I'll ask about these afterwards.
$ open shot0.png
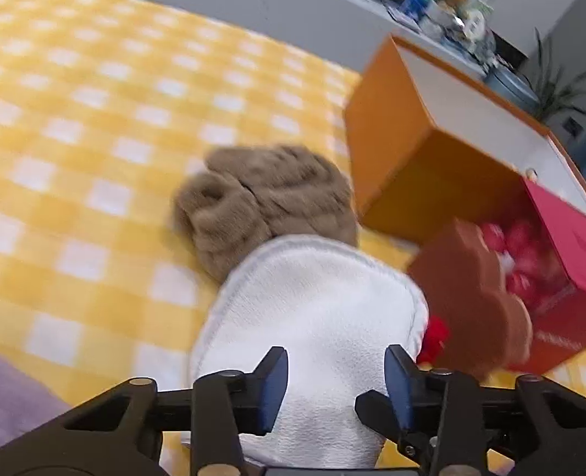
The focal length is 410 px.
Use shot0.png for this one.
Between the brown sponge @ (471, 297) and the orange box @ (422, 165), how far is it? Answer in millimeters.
111 millimetres

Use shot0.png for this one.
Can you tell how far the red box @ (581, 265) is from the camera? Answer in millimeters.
250 millimetres

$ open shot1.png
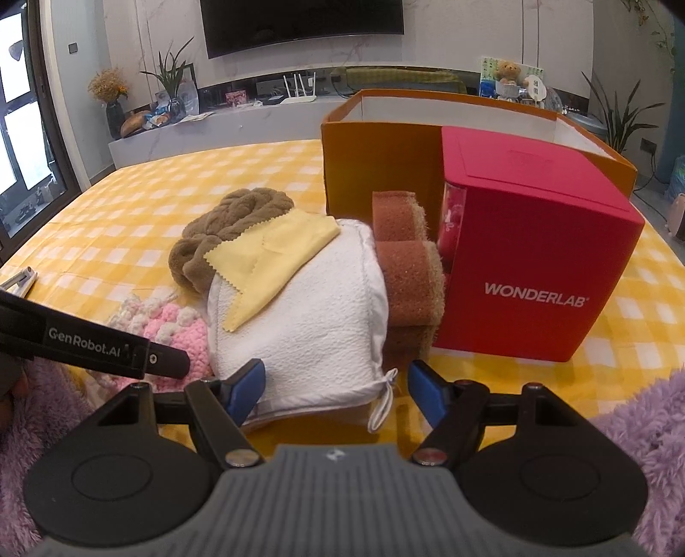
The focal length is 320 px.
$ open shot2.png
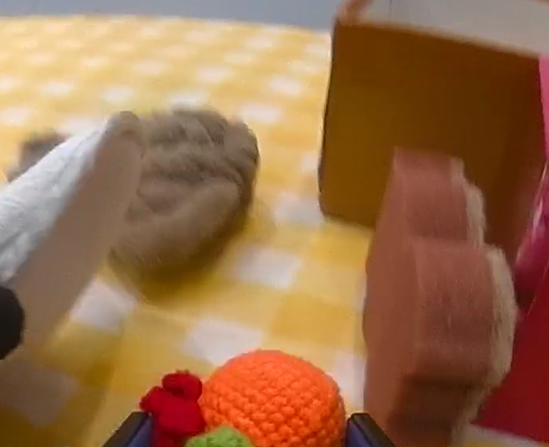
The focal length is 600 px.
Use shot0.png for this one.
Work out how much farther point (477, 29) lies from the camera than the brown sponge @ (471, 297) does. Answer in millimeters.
1402 millimetres

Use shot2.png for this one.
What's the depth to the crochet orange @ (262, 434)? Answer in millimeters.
128 millimetres

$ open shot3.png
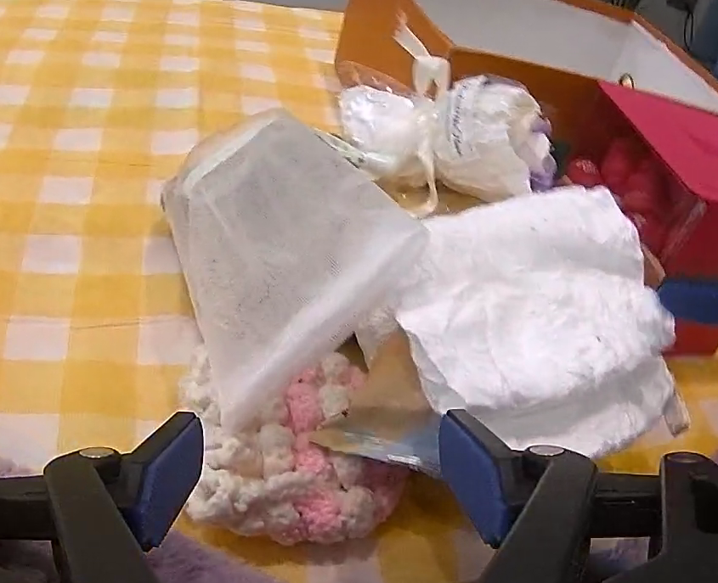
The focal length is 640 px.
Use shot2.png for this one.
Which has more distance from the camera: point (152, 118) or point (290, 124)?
point (290, 124)

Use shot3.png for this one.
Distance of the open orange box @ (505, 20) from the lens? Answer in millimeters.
532 millimetres

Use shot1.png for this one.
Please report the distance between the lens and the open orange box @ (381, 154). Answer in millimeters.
245 millimetres

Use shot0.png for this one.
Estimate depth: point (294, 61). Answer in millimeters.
536 millimetres

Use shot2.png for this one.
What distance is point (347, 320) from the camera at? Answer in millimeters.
272 millimetres

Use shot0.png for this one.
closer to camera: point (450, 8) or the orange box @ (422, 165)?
the orange box @ (422, 165)

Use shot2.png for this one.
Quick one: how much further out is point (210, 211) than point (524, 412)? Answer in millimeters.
71 millimetres

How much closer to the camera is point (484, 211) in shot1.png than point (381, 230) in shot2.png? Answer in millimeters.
122 millimetres

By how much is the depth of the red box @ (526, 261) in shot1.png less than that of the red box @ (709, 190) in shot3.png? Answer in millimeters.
133 millimetres

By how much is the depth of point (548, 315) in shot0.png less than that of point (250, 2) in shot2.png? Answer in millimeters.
1553 millimetres

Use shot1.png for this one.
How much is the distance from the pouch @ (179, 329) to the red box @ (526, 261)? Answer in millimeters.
221 millimetres

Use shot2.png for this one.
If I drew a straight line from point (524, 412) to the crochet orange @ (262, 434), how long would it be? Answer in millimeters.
133 millimetres

